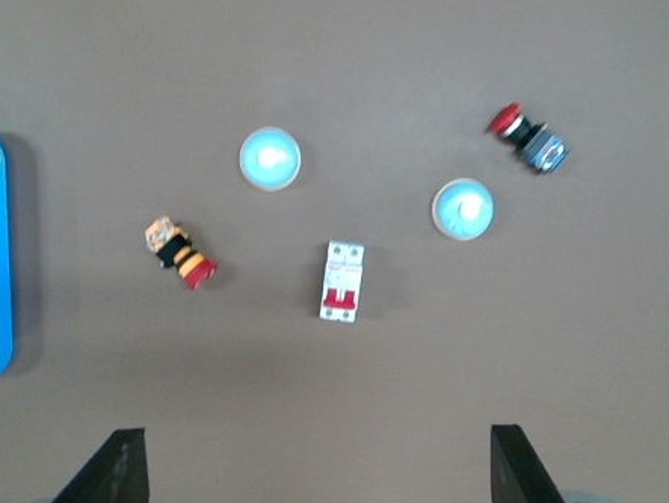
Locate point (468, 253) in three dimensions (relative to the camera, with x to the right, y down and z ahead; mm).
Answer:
(146, 1, 632)

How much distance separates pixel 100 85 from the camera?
620 millimetres

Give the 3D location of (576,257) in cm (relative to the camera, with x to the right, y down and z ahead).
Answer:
(26.4, 0.7, 62.9)

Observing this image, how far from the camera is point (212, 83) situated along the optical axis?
0.618m

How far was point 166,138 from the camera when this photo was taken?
0.625 meters

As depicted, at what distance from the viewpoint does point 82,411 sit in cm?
66.0

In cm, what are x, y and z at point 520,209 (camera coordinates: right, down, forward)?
(20.2, -4.6, 62.6)

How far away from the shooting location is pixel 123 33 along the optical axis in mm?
613

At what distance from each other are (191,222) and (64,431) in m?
0.272

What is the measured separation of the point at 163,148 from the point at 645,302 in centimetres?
55.1

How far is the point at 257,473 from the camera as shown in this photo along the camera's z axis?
664 mm

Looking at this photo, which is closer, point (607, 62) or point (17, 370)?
point (607, 62)

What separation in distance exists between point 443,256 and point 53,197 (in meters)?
0.424

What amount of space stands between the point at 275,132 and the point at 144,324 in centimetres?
25.4

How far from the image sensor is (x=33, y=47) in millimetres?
617

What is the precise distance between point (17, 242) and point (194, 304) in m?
0.201

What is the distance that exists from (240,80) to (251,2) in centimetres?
8.3

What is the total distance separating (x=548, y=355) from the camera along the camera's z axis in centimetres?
64.2

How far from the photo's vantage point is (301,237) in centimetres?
63.5
